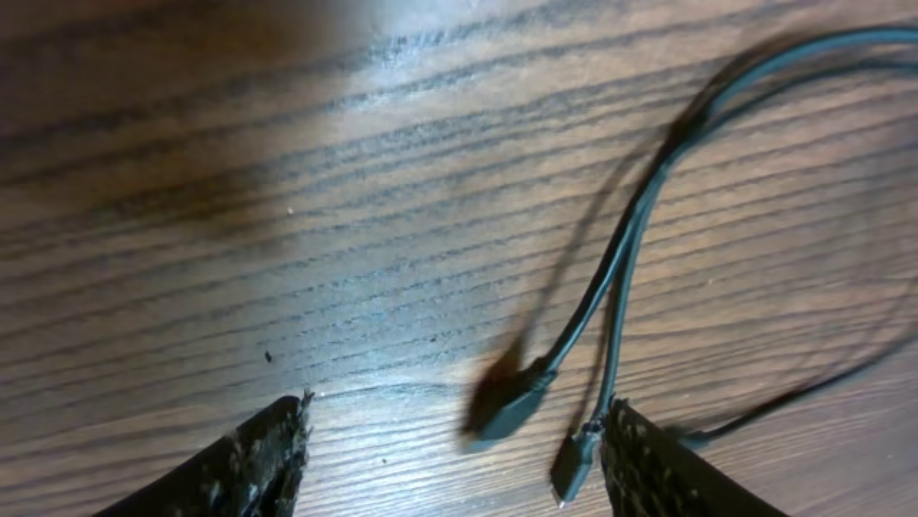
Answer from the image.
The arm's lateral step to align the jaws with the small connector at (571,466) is 4.6 cm to the right.
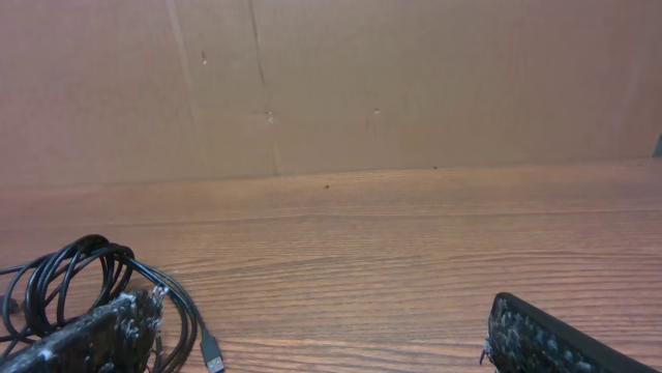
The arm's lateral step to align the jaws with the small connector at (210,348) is 10.7 cm to the left.
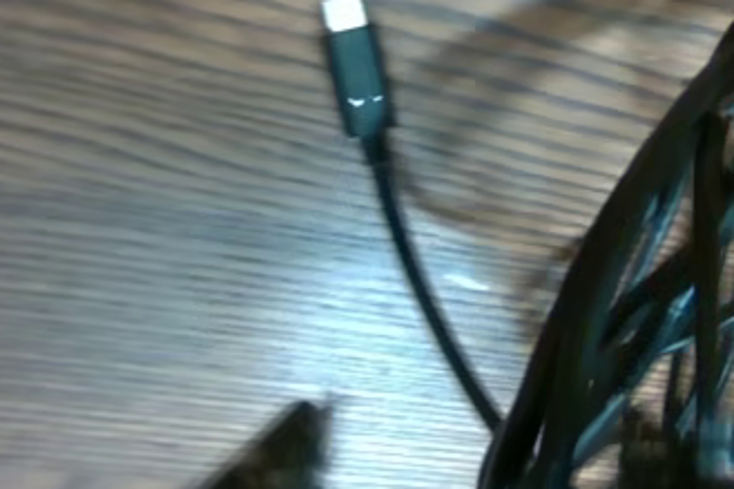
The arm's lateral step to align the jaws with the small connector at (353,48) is 2.6 cm to the left.
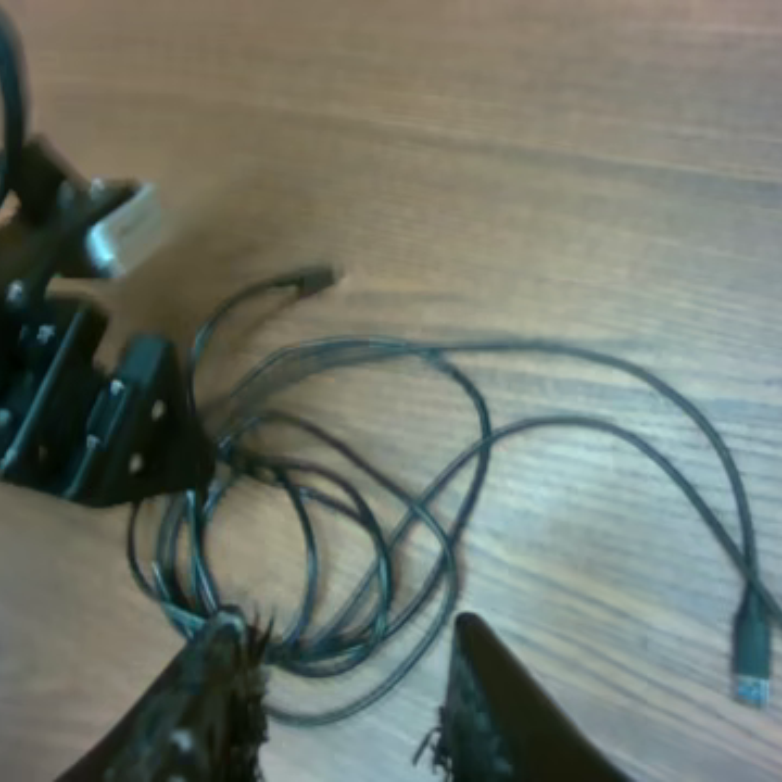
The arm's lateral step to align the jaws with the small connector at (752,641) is 17.0 cm to the right.
